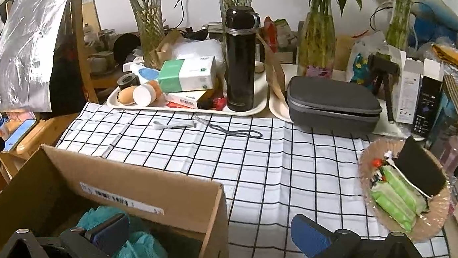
<question>For my lab report, what is the width of the tall black flask? Reply in plain English.</question>
<answer>Approximately 0.060 m.</answer>
<question>Please tell me the depth of the white oval tray at (261, 85) as seen from the camera. Reply in plain English.</question>
<answer>The white oval tray at (261, 85) sits about 0.638 m away.</answer>
<question>Range to the tall black flask? Reply in plain English.</question>
<answer>The camera is 0.424 m from the tall black flask.</answer>
